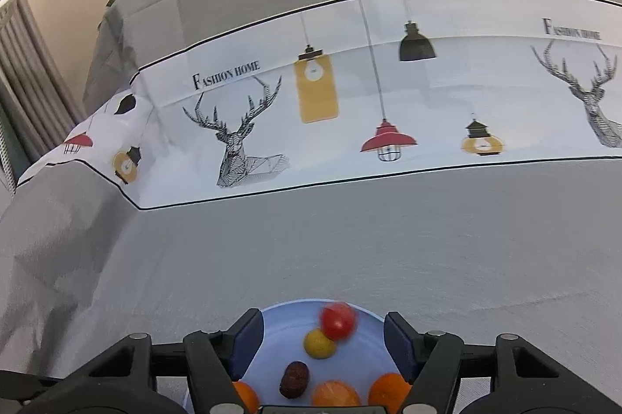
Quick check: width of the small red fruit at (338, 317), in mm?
30 millimetres
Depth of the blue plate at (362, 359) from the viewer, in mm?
258 millimetres
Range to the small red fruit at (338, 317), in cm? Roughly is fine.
26 centimetres
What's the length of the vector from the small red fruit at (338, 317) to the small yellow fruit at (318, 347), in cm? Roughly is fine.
3 centimetres
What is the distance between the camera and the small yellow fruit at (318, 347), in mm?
261 millimetres
